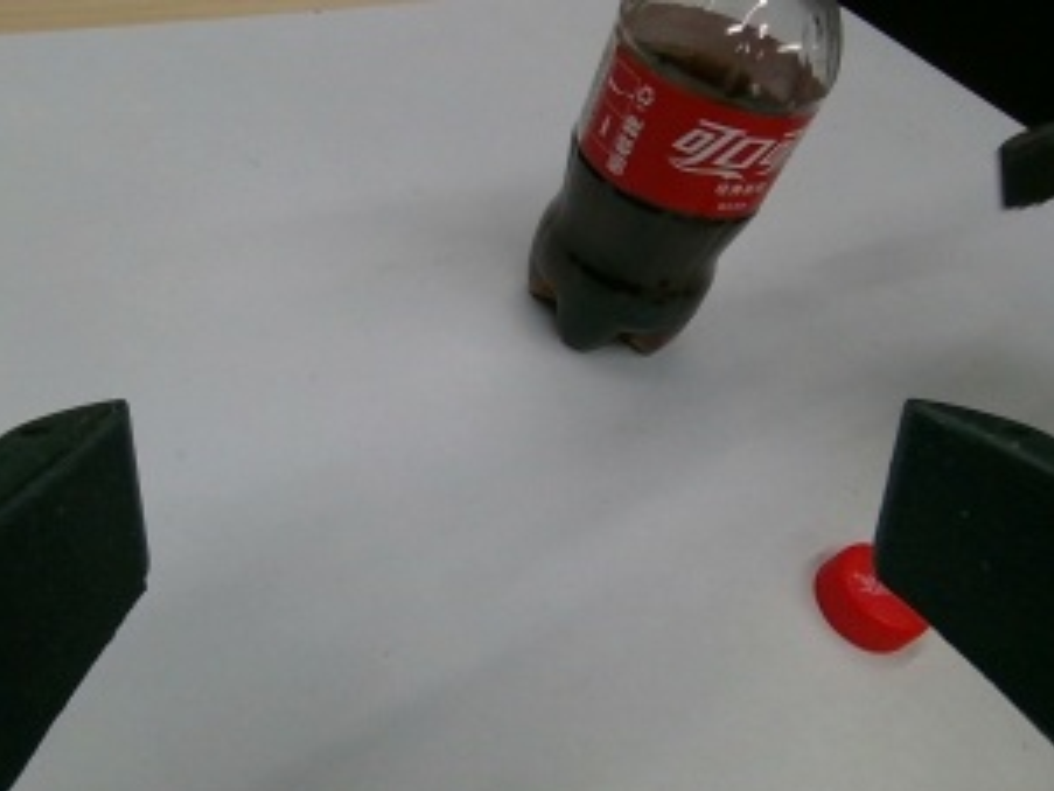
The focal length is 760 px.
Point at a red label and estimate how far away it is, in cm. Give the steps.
Pixel: (691, 152)
Endpoints: (589, 108), (774, 173)
Span in the image = √((774 − 589)² + (173 − 108)²) = 196 px
Actual span ≈ 5.4 cm
Distance from the camera = focal length × actual span ÷ span in the image = 760 × 5.4 ÷ 196 = 20.9 cm
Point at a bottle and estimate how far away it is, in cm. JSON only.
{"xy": [719, 68], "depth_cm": 19.0}
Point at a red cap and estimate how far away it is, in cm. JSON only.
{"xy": [870, 614], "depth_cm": 21.0}
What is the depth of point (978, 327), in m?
0.333
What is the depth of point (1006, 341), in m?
0.332
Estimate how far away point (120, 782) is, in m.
0.159
